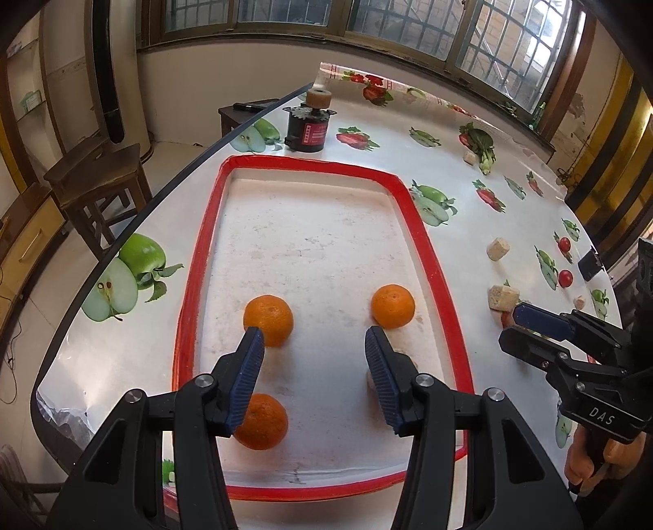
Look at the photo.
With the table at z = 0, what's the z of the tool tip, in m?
about 0.054 meters

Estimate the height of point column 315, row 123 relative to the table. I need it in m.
about 0.042 meters

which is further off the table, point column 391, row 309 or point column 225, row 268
point column 391, row 309

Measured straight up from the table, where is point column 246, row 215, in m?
about 0.000 meters

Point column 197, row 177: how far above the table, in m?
about 0.017 meters

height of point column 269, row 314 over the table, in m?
about 0.029 meters

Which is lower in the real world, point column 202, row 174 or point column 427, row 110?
point column 202, row 174

